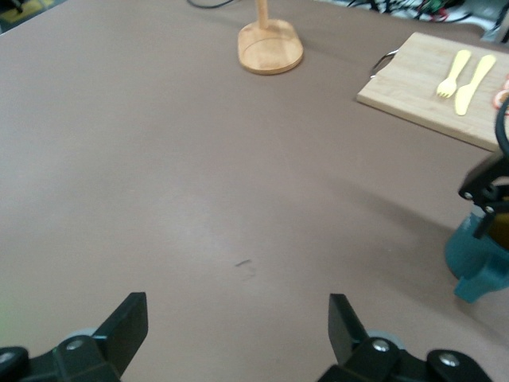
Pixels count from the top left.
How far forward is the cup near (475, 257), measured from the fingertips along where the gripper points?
14.6 cm along the approach axis.

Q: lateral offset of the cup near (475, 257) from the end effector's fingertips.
Estimate: 23.3 cm right.

